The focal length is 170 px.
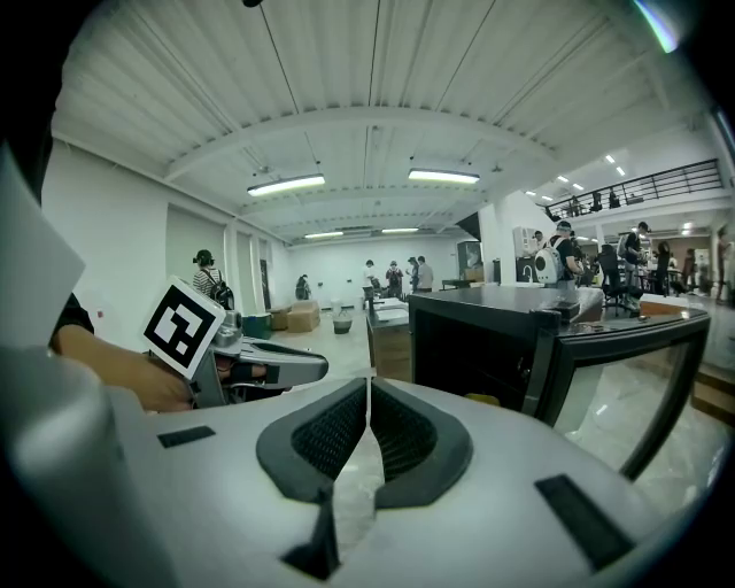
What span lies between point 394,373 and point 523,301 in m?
1.23

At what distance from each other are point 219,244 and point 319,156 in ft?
8.97

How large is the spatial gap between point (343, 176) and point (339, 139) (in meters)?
0.90

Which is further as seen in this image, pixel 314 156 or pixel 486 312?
pixel 314 156

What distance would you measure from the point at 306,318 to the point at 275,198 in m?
2.65

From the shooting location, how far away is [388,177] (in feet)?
9.20

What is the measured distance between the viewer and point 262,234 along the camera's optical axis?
436.9 centimetres

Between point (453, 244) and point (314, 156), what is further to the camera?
point (453, 244)

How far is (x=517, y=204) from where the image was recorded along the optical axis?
11.652ft

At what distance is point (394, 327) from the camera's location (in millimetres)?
1272

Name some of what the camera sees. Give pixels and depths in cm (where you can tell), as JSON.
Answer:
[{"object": "fridge", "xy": [484, 343], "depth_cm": 51.3}, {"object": "container", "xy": [484, 400]}, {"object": "glass door", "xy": [620, 378]}]

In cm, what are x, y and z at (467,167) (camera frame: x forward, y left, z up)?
(239.6, -173.6, 219.2)

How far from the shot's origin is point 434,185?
3.15m

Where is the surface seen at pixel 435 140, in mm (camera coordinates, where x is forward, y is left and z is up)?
(1819, -913, 2060)

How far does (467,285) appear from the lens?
4.12 meters

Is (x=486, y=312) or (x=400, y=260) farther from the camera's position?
(x=400, y=260)

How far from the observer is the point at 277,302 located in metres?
4.83

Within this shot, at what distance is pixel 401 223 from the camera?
4631 millimetres
